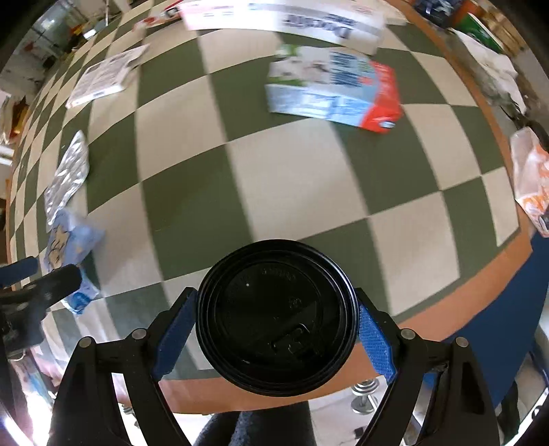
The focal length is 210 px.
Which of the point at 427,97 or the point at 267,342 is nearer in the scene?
the point at 267,342

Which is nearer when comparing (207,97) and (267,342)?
(267,342)

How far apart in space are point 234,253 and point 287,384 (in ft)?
0.243

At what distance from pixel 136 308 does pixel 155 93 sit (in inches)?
7.40

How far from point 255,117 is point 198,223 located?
86 mm

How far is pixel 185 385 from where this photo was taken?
131mm

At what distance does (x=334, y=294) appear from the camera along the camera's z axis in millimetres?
102

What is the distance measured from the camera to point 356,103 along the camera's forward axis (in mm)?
109

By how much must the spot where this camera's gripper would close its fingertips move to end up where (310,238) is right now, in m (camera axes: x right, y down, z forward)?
(0.022, -0.034, 0.002)

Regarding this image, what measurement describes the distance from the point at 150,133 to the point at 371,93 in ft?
0.550

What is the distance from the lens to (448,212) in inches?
5.01

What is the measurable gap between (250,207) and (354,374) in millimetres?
145

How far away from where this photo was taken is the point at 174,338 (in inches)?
3.05

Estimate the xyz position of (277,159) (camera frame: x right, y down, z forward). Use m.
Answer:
(0.003, -0.049, 0.134)

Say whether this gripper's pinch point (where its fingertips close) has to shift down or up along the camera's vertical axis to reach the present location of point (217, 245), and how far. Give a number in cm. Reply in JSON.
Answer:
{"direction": "up", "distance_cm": 2.9}

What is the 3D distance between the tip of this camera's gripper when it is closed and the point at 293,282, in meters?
0.028

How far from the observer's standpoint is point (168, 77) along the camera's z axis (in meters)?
0.142

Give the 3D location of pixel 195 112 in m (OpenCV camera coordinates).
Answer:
(-0.060, -0.095, 0.139)

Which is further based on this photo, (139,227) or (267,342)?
(139,227)

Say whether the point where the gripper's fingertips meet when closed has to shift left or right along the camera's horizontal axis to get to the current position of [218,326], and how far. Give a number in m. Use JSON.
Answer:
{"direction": "left", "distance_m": 0.031}

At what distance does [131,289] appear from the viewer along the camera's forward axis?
0.135m

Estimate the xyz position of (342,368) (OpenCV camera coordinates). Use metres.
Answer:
(0.052, 0.099, 0.127)

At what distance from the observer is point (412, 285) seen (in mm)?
127

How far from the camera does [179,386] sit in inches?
5.16

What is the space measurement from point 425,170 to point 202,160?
169 mm
